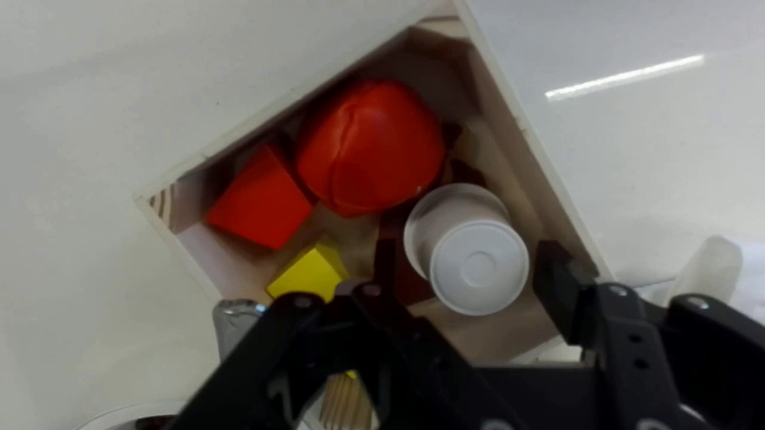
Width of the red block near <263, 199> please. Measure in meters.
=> 0.031 m
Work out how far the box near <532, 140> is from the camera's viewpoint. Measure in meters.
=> 0.150 m
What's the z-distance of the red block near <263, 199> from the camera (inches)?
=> 6.7 in
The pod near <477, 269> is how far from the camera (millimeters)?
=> 159 mm
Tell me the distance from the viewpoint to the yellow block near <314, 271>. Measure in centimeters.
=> 18.9 cm
